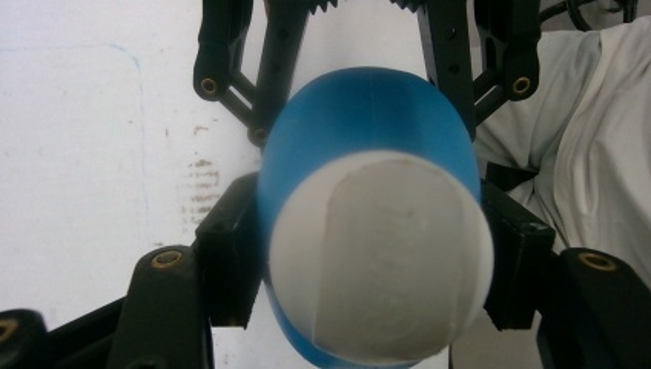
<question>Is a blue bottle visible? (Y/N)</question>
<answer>Y.</answer>
